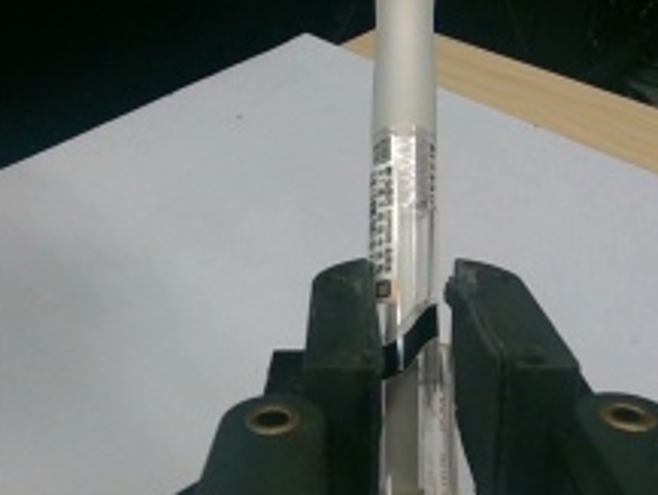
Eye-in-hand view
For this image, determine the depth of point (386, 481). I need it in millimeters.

Around 88 millimeters.

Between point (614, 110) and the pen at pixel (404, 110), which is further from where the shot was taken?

It would be point (614, 110).

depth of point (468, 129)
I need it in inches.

About 14.9 inches from the camera.

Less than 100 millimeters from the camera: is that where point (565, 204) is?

Nope.

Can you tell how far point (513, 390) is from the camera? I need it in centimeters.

7.6 centimeters from the camera.

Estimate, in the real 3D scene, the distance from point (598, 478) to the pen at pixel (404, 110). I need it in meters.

~0.069 meters

